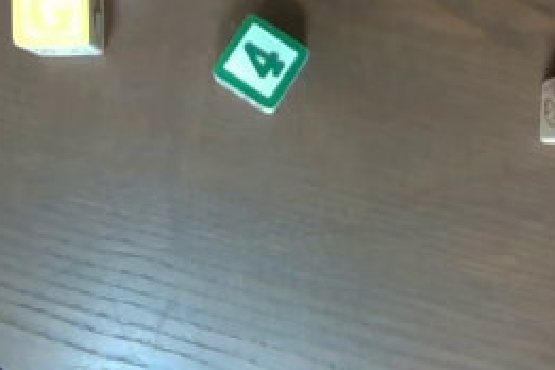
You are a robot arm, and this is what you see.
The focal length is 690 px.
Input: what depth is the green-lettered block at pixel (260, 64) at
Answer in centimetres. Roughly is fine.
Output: Approx. 28 centimetres
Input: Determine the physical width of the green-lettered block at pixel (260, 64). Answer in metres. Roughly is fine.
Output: Approx. 0.03 metres
